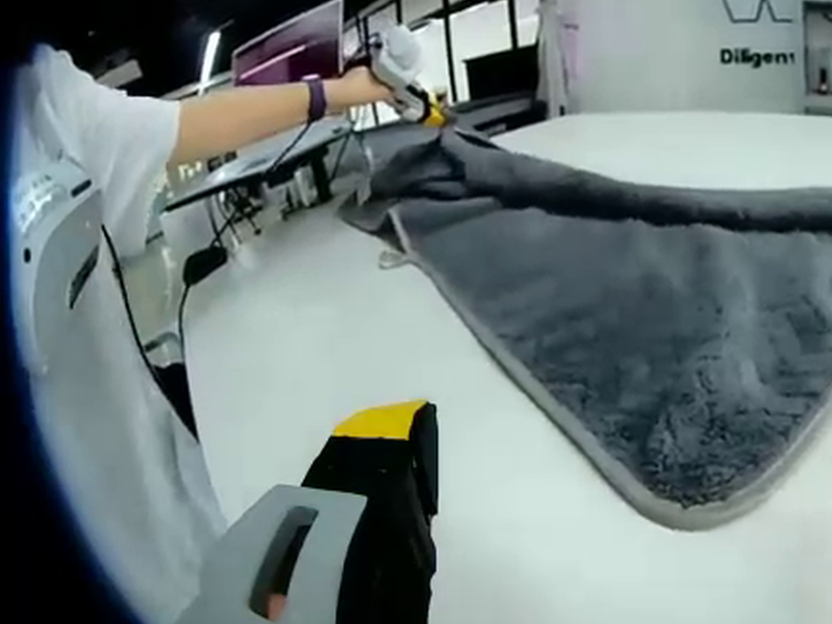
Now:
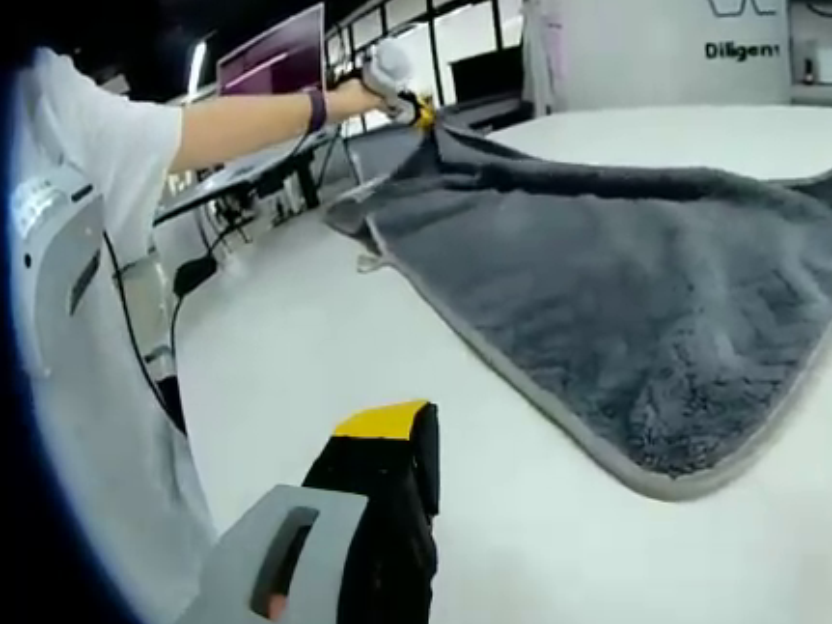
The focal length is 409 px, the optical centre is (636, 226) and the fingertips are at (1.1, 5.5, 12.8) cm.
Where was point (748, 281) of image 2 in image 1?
[776, 305]
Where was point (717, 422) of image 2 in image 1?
[734, 453]
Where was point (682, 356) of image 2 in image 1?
[704, 384]
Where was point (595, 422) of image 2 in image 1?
[612, 443]
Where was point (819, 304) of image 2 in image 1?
out of view
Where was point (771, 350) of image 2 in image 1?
[794, 378]
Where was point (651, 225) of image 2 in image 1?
[682, 238]
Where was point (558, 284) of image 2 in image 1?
[583, 295]
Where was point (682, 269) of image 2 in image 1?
[711, 291]
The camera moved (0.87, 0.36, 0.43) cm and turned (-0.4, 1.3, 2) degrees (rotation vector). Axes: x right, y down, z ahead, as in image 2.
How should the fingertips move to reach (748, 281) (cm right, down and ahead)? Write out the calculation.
Same point in image 1: (776, 305)
Lens distortion: too large to triangulate
Depth by eye ~ 23.8 cm
Right of the camera ~ 6.7 cm
Down from the camera ~ 3.3 cm
Offset = (right, down, depth) - fingertips = (6.7, 3.3, 23.8) - (1.1, 5.5, 12.8) = (5.6, -2.2, 11.0) cm
If I closed now, would that point be between the fingertips? no
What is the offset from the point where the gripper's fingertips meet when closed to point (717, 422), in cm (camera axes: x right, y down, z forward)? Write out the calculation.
Same point in image 1: (734, 453)
Lens distortion: too large to triangulate
Depth by eye ~ 14.8 cm
Right of the camera ~ 3.2 cm
Down from the camera ~ 7.8 cm
Offset = (right, down, depth) - fingertips = (3.2, 7.8, 14.8) - (1.1, 5.5, 12.8) = (2.1, 2.3, 2.0) cm
If I closed now, would that point be between the fingertips? no
